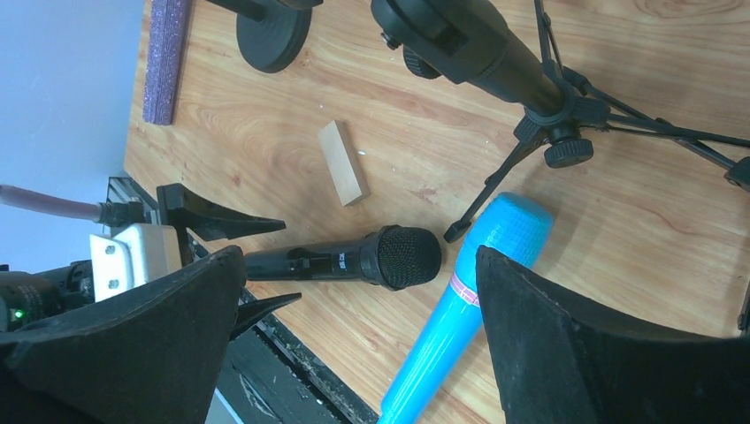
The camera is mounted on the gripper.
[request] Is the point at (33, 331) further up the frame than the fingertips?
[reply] No.
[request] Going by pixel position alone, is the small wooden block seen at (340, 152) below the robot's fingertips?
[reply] No.
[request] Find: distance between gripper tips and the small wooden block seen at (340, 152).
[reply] Distance is 20 cm.
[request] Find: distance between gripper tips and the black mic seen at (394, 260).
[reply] Distance is 13 cm.
